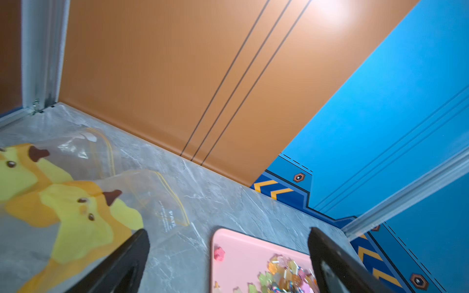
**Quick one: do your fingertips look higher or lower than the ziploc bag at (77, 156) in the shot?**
lower

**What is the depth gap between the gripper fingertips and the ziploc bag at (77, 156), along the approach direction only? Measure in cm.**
20.6 cm

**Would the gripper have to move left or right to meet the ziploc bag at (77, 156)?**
left

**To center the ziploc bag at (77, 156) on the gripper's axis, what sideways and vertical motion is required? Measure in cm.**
28.8 cm left and 7.2 cm down

